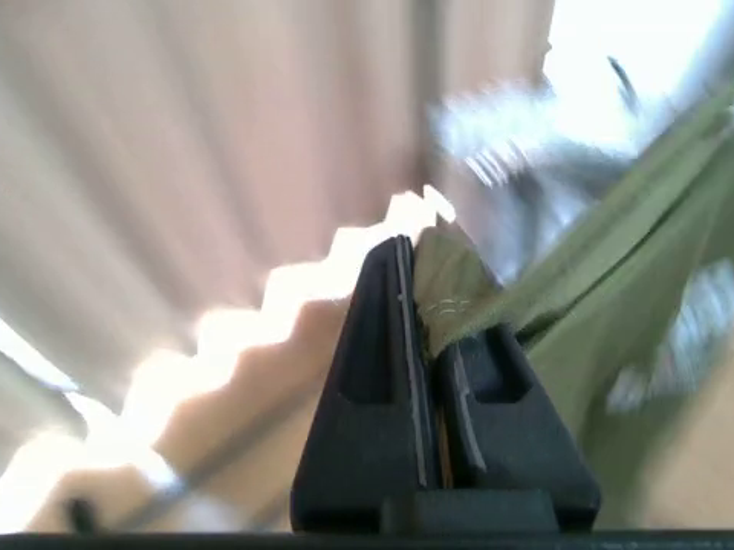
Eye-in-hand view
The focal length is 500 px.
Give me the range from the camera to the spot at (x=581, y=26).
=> Around 122.4 cm
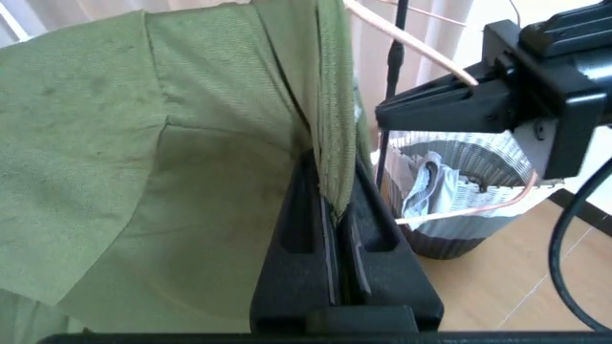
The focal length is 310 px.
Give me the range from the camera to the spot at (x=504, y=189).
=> Around 82.2 cm
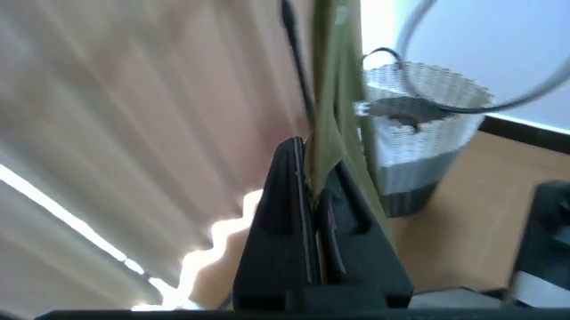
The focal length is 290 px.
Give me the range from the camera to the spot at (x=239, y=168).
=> Around 112.2 cm
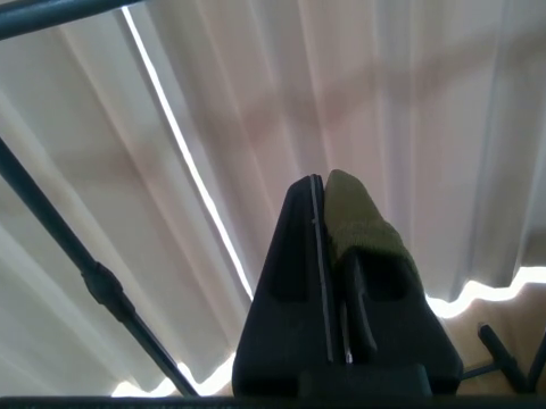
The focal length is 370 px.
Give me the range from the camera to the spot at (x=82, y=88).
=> Around 63.5 cm
